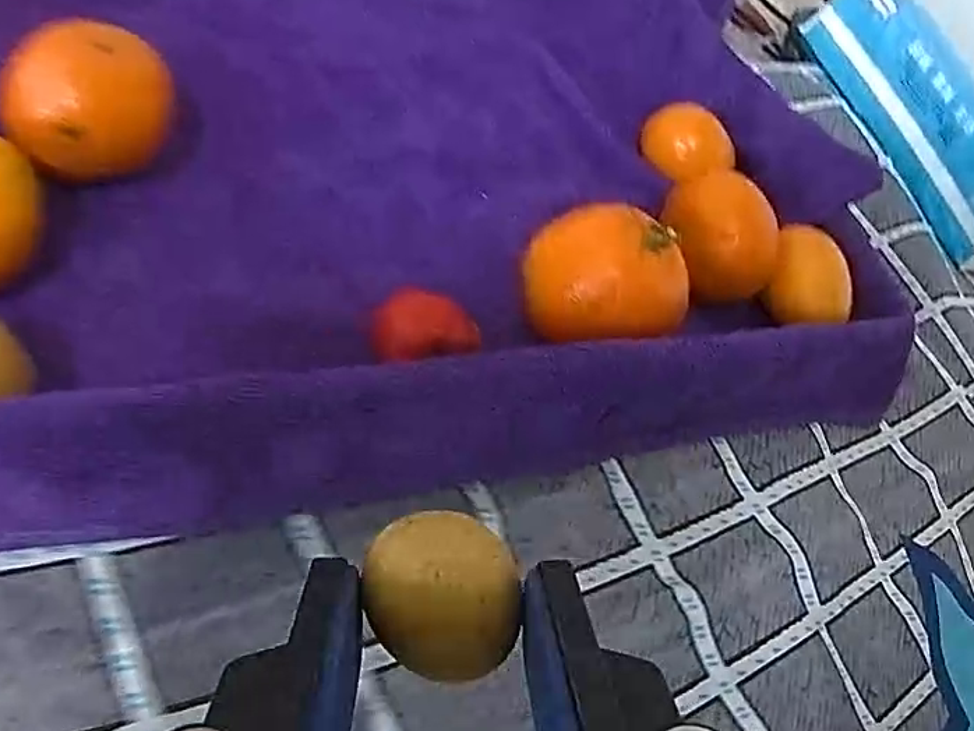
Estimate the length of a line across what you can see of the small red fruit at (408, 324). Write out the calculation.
True size ≈ 2.2 cm
Opposite edges: (371, 324), (475, 324)
Size in the image = 475 − 371 = 104 px
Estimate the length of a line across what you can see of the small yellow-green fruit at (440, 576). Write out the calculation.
True size ≈ 2.5 cm
Opposite edges: (440, 511), (440, 682)
Size in the image = 682 − 511 = 171 px
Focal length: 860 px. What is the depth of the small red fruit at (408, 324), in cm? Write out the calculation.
Distance from the camera = focal length × true size / size in the image = 860 × 2.2 / 104 = 18.2 cm
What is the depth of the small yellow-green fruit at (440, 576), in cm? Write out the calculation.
Distance from the camera = focal length × true size / size in the image = 860 × 2.5 / 171 = 12.6 cm
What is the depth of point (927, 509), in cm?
25.5
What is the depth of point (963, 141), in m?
0.34
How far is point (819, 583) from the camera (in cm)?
22.0
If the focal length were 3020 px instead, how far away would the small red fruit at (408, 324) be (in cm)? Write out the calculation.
Distance from the camera = focal length × true size / size in the image = 3020 × 2.2 / 104 = 63.9 cm
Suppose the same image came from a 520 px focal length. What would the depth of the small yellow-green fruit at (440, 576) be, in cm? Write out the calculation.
Distance from the camera = focal length × true size / size in the image = 520 × 2.5 / 171 = 7.6 cm
